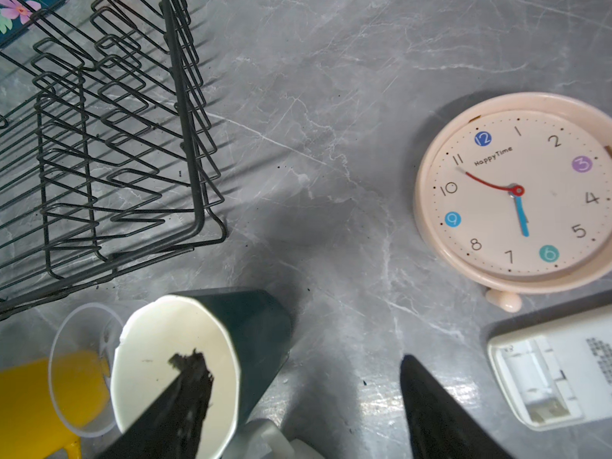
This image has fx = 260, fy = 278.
- The spot at x=594, y=228 closer than 0.1 meters to the lens? Answer in JSON.
- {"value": false}
- The spot at x=532, y=306 from the spot at x=594, y=228, distance (metres)? Answer in JSON.
- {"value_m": 0.062}
- how far is the spot at x=438, y=170 from the spot at x=449, y=126 in real life
Give it in metres. Answer in JSON.
- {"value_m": 0.030}
- Straight-line distance, the spot at x=194, y=35 to the spot at x=428, y=256 (metres)? Answer in JSON.
- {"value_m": 0.350}
- Tell me if the spot at x=532, y=306 is farther away than the spot at x=194, y=35. Answer in JSON.
- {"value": false}
